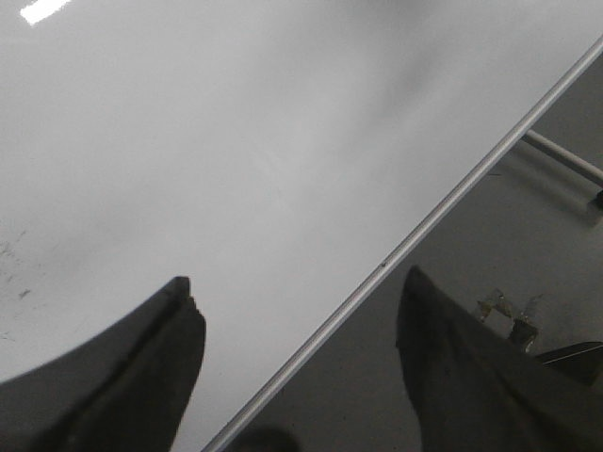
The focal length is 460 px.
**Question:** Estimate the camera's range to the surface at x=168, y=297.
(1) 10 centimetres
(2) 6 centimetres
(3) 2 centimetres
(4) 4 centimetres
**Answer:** 1

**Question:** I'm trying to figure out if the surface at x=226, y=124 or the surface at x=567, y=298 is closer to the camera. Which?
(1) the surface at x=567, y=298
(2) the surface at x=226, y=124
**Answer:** 2

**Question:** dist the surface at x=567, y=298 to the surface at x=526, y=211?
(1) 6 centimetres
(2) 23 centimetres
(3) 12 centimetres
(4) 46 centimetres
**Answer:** 2

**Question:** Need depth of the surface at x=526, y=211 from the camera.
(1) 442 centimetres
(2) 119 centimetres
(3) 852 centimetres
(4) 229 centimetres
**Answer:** 2

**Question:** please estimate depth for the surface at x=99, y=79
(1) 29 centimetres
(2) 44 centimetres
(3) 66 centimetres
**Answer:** 1

